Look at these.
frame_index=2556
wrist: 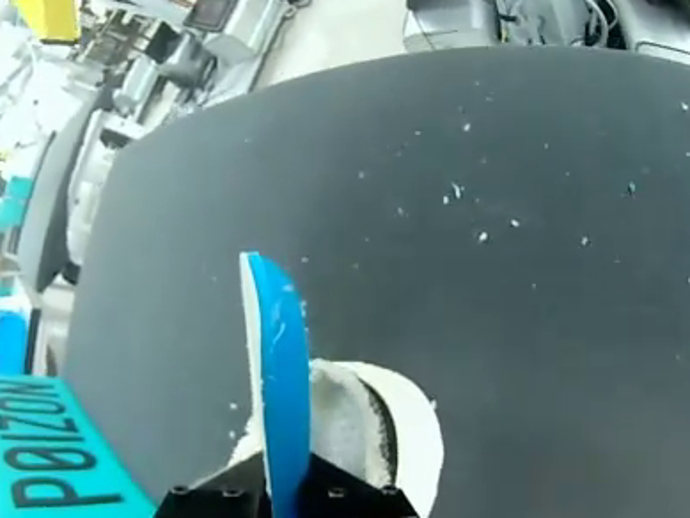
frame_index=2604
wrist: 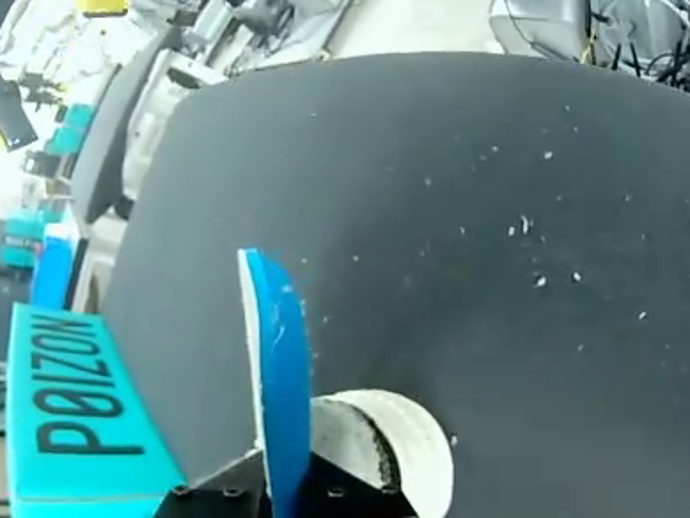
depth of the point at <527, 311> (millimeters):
146
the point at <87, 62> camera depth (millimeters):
3339
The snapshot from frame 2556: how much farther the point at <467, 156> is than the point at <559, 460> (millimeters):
62
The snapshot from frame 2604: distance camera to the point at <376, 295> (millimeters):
198
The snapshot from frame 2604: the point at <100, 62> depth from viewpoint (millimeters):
3403
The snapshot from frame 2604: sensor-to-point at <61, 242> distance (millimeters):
1077
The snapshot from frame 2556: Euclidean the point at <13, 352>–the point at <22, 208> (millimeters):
1672
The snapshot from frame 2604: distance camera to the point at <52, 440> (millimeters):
215
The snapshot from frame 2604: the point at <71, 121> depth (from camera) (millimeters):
2048
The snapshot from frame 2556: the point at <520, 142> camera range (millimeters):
165
